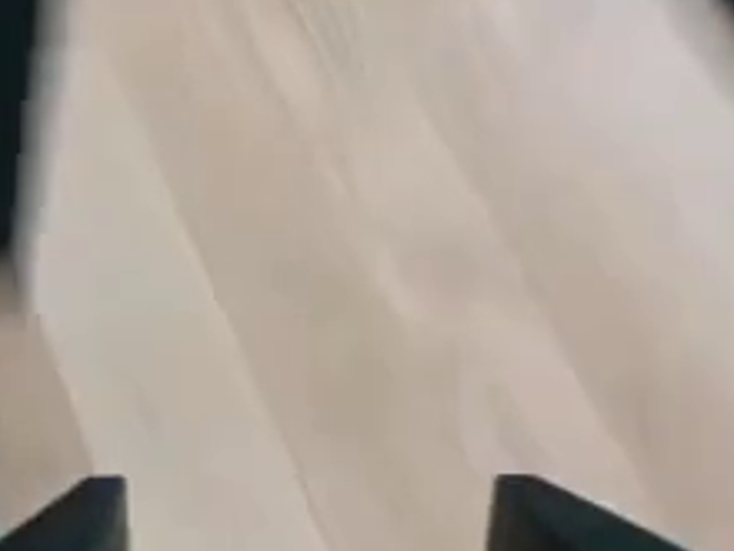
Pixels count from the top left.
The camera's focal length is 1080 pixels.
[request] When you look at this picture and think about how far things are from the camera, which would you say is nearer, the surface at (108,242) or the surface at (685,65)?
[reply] the surface at (108,242)
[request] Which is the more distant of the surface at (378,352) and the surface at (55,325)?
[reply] the surface at (378,352)
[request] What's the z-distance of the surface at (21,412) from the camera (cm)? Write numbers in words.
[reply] twenty-three centimetres
